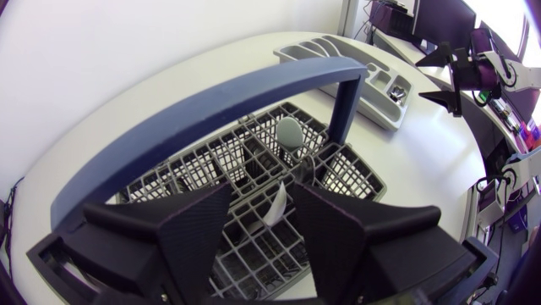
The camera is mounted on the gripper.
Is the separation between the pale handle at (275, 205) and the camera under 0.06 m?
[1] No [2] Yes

1

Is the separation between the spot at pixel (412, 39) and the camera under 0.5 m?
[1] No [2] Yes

1

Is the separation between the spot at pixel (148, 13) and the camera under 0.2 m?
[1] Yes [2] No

2

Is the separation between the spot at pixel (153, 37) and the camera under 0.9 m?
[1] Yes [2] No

1

